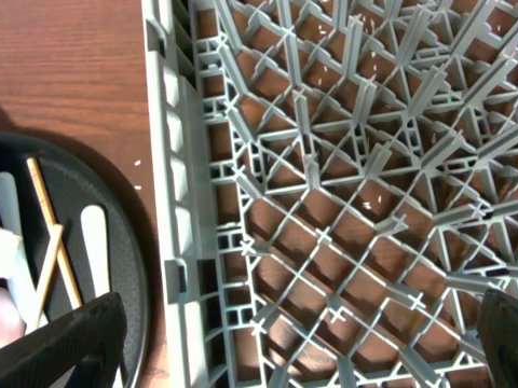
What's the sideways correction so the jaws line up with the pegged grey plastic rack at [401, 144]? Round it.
Right 9 centimetres

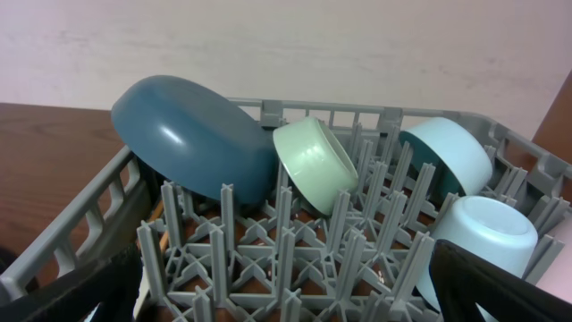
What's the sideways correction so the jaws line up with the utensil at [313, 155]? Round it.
Right 3 centimetres

